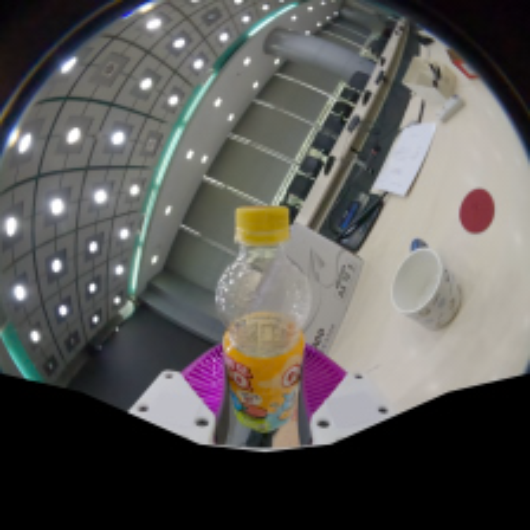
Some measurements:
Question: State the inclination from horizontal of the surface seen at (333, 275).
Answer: Around 88 deg

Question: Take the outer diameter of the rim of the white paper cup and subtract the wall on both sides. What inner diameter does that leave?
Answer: Around 8.9 centimetres

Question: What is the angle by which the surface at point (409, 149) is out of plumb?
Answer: Around 88 deg

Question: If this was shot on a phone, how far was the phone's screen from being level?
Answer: Around 86 deg

